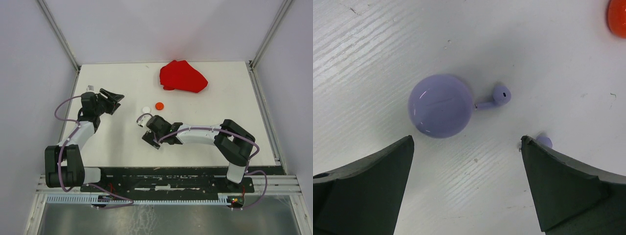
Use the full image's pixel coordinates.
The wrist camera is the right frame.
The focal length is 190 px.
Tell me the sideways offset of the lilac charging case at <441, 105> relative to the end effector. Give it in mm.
19 millimetres to the left
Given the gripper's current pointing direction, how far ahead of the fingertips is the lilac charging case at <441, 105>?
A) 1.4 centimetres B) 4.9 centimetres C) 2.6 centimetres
A
